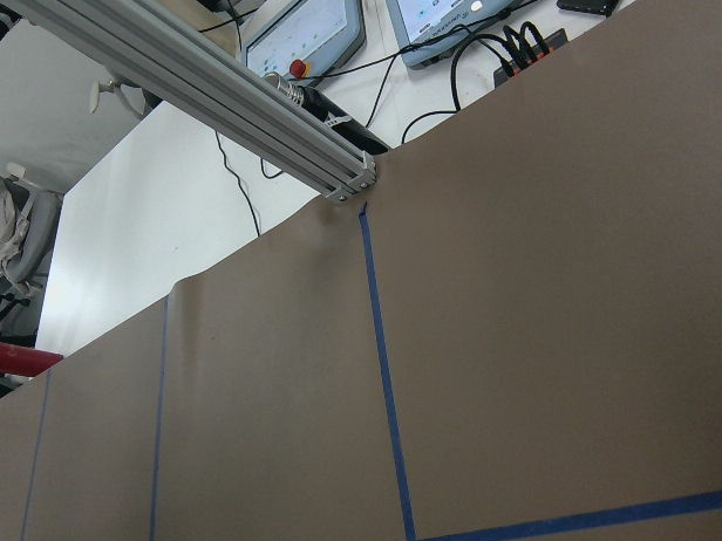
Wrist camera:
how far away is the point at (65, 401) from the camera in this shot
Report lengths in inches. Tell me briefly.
The camera is 38.6 inches from the point at (65, 401).
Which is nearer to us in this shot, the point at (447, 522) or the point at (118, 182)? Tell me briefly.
I'd say the point at (447, 522).
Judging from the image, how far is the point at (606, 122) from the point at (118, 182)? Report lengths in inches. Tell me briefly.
About 50.3 inches apart.
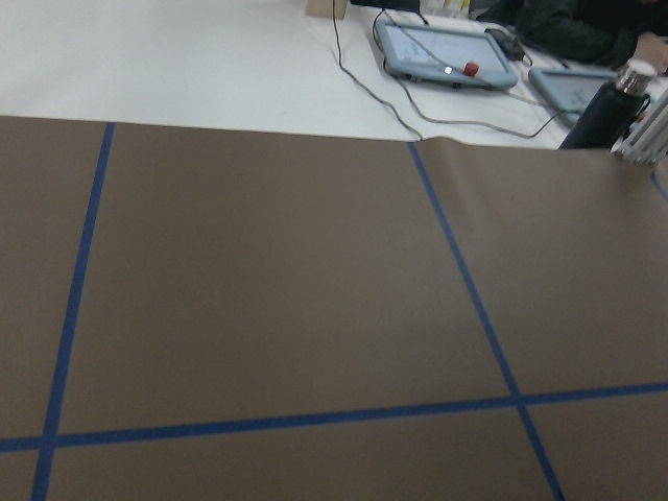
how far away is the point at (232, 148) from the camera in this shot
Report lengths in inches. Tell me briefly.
The camera is 21.6 inches from the point at (232, 148).
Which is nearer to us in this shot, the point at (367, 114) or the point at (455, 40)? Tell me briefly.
I'd say the point at (367, 114).
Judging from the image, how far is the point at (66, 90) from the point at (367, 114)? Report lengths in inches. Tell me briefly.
About 17.8 inches apart.
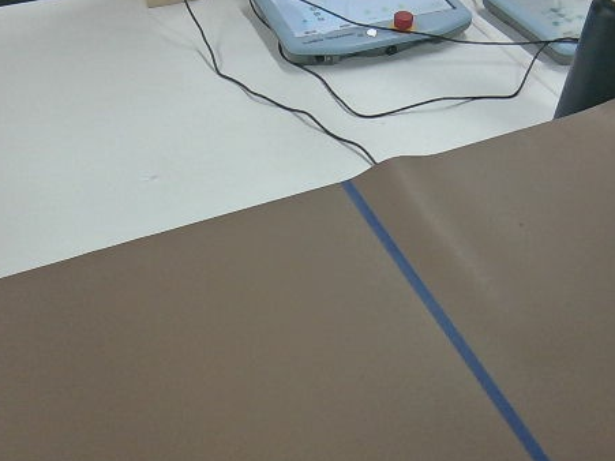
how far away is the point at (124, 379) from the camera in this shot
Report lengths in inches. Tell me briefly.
The camera is 17.9 inches from the point at (124, 379).
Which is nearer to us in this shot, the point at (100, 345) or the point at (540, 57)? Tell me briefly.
I'd say the point at (100, 345).
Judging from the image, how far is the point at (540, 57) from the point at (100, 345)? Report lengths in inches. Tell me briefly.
About 30.0 inches apart.
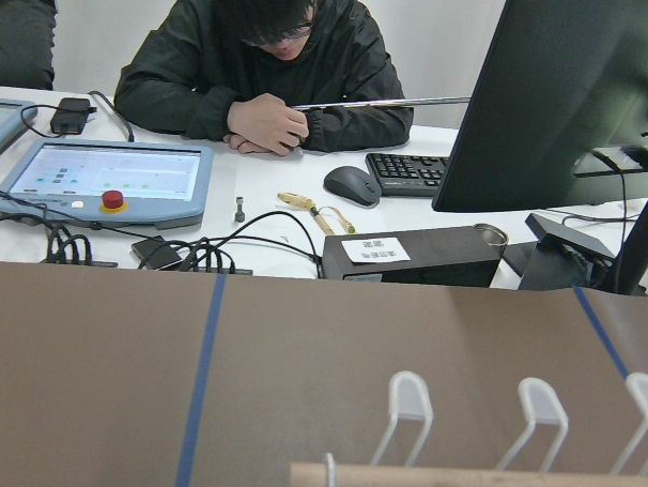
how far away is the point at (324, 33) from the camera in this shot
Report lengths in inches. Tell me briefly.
The camera is 40.4 inches from the point at (324, 33).
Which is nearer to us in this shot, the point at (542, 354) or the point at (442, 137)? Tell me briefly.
I'd say the point at (542, 354).
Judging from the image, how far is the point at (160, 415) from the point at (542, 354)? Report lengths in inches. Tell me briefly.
About 14.0 inches apart.
